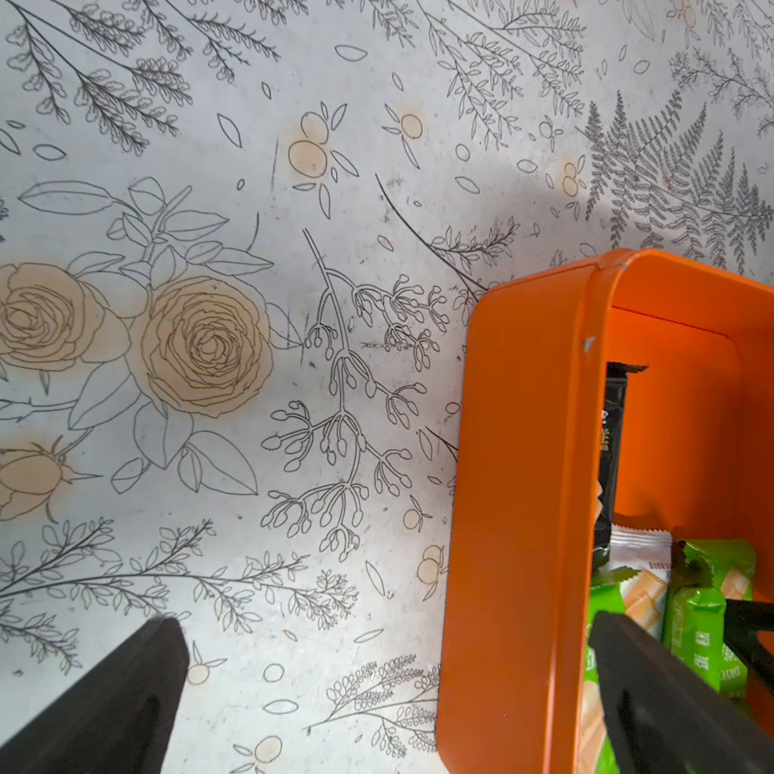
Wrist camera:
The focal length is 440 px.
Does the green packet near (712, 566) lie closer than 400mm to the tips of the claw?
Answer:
Yes
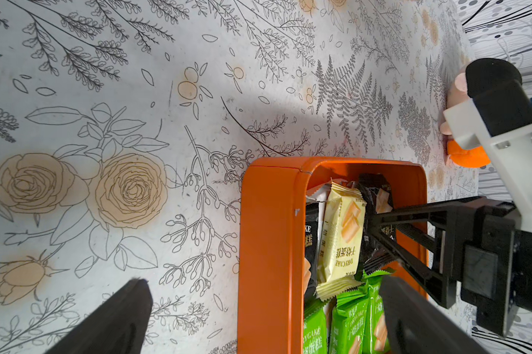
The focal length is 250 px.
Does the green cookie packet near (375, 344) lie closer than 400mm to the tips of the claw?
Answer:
Yes
